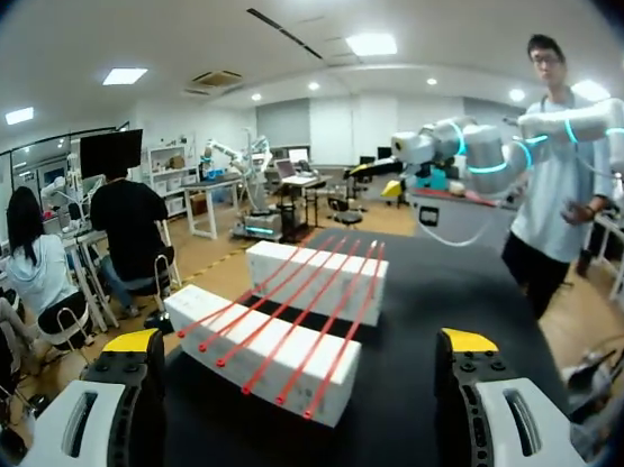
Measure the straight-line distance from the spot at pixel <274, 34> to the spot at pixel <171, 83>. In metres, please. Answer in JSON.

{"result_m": 2.18}

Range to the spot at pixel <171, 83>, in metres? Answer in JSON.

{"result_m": 2.97}

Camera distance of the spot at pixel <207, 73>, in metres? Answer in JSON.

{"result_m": 2.97}

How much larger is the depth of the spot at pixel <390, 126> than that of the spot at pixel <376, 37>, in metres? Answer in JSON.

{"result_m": 2.42}

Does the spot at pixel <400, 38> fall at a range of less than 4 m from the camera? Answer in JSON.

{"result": true}

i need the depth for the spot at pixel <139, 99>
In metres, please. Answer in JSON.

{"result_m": 3.13}

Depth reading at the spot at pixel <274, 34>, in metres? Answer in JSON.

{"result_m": 2.07}

